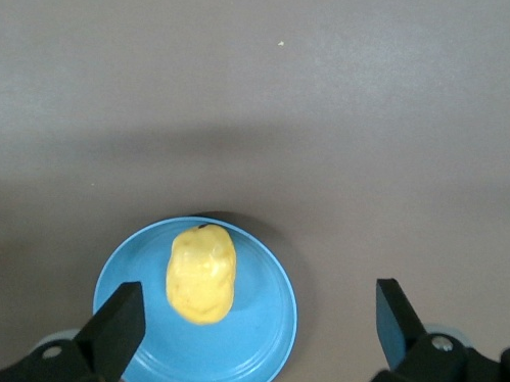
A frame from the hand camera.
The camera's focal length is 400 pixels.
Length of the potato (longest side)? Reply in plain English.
It comes to about 0.089 metres.
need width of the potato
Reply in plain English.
Roughly 0.061 metres.
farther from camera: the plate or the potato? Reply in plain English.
The plate is the more distant one.
